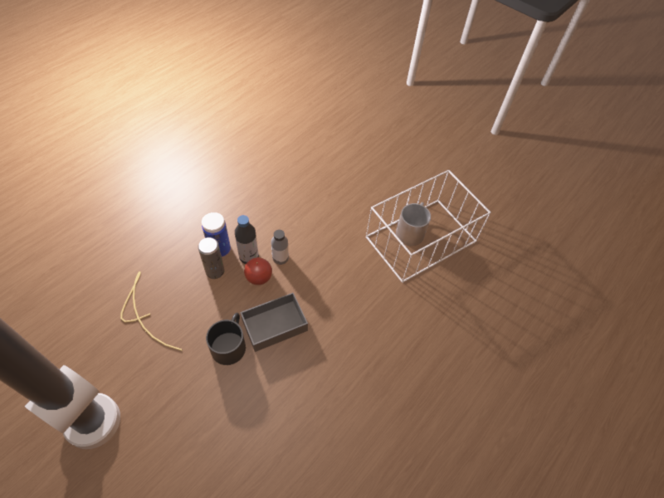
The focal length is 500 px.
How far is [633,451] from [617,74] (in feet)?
4.975

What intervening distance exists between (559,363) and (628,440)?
0.740ft

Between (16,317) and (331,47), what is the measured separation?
1.479m

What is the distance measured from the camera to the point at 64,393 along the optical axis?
3.129 ft

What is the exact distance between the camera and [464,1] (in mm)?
2265

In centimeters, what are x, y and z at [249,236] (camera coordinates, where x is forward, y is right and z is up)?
(132.6, -22.0, 3.2)

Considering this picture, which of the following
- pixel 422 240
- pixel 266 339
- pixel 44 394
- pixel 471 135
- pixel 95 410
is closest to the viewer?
pixel 44 394

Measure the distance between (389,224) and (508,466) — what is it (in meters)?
0.726

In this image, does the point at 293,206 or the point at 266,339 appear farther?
the point at 293,206

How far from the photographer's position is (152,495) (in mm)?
1088

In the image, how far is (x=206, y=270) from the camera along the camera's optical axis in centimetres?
136.1

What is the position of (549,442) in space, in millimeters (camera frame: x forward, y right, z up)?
(1194, 522, -465)

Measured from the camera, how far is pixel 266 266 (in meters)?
1.351

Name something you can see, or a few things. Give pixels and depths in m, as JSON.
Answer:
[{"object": "bottle", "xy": [246, 240], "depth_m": 1.328}, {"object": "jar", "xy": [217, 231], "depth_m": 1.333}]

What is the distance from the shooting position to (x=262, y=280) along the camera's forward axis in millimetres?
1350

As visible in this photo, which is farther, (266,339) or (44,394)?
(266,339)

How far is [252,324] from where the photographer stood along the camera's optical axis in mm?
1323

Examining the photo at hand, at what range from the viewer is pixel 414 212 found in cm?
149.1
